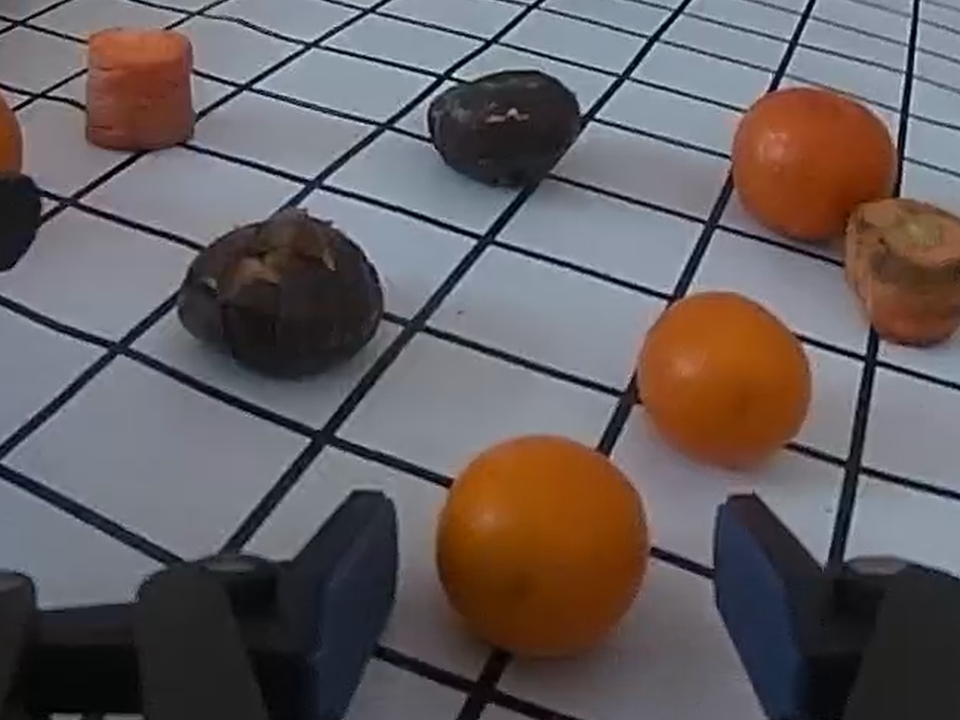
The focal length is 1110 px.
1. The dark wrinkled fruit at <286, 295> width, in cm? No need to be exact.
4 cm
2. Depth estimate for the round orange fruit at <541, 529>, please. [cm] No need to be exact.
15 cm
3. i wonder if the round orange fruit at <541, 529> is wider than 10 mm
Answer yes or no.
yes
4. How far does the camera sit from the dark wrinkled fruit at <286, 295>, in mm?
198 mm
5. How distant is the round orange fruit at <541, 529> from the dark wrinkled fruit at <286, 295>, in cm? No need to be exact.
8 cm
